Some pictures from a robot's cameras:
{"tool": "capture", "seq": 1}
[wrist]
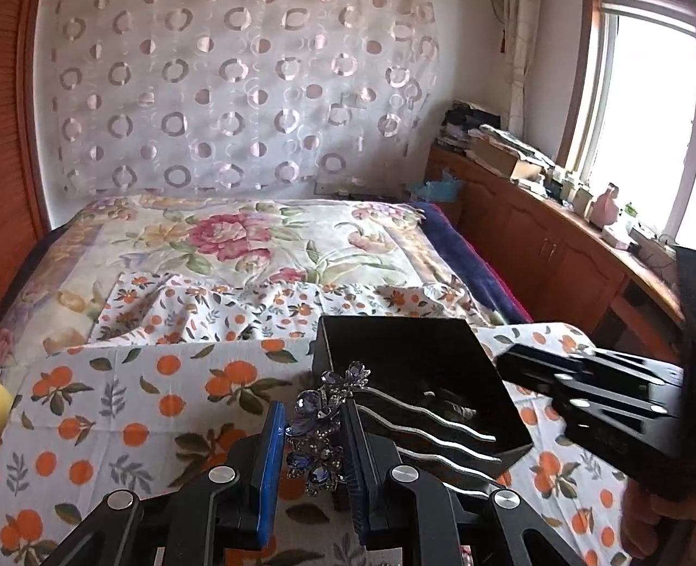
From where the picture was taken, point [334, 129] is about 1.89 m away.
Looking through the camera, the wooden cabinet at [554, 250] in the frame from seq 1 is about 1.31 m away.
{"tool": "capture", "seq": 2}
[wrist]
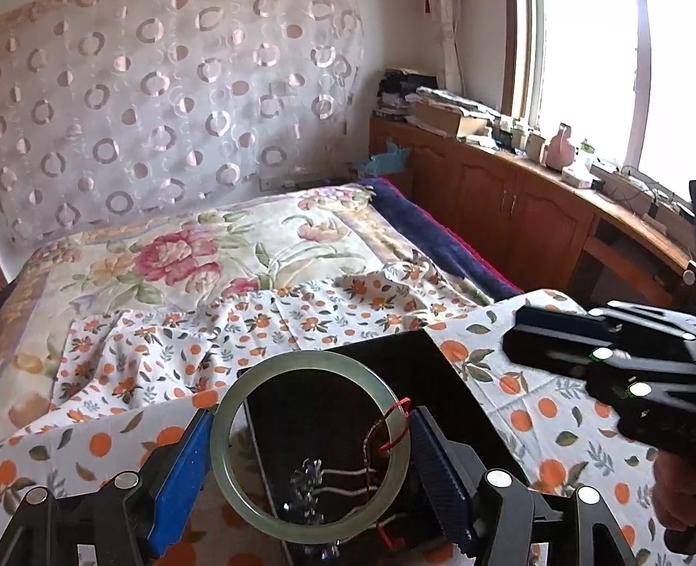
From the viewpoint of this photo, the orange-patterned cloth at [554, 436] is 0.22 m away.
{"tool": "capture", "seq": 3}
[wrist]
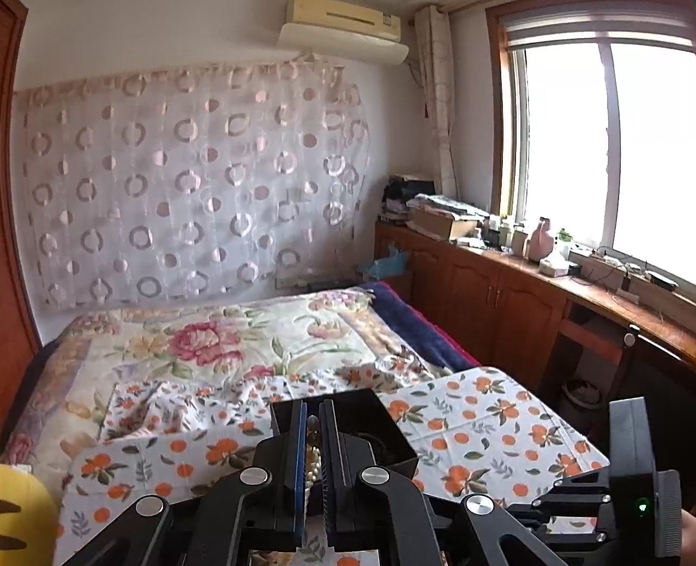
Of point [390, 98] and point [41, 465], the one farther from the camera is point [390, 98].
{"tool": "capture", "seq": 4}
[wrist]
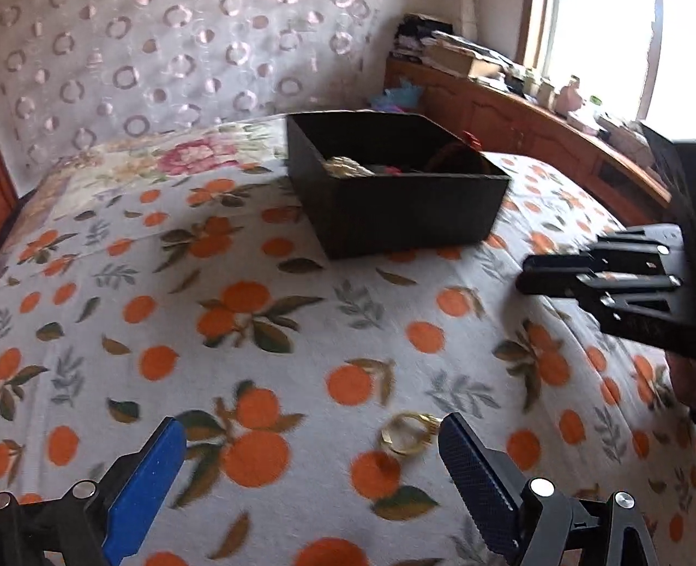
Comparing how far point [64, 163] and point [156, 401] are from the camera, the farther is point [64, 163].
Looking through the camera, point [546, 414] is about 0.14 m away.
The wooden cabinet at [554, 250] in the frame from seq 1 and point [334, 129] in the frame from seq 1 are 1.38 m apart.
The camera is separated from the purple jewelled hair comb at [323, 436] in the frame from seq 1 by 0.11 m.
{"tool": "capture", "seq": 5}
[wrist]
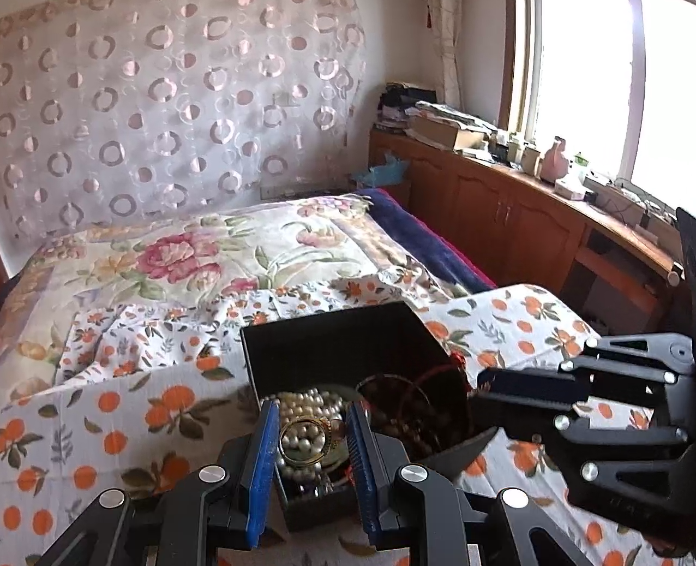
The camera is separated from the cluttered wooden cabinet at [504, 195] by 1.38 m.
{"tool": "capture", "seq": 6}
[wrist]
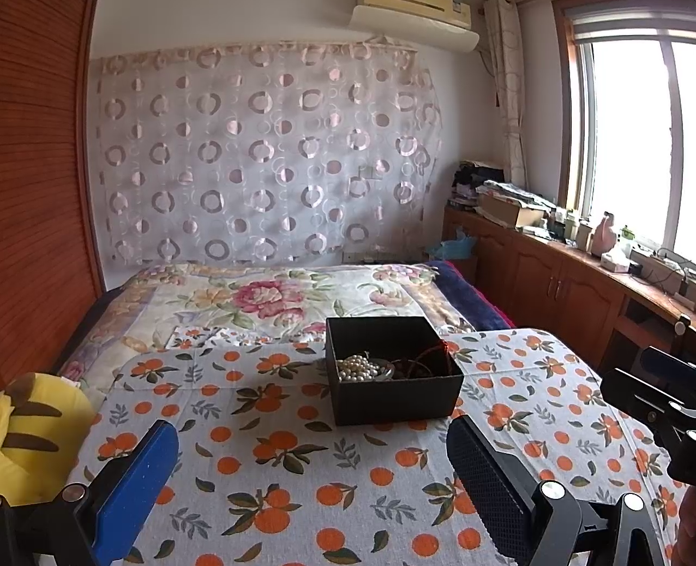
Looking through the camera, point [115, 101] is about 1.54 m away.
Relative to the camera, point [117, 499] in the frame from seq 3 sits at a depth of 0.24 m.
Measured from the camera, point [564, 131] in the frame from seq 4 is 1.08 m away.
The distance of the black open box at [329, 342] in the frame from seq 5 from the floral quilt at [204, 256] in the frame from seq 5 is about 0.82 m.
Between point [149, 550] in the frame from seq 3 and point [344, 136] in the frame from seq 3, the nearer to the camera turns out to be point [149, 550] in the frame from seq 3.
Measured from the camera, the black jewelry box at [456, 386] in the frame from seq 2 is 0.19 m away.
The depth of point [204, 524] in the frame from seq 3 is 0.05 m.
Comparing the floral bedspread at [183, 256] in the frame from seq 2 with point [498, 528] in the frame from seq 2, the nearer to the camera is point [498, 528] in the frame from seq 2.
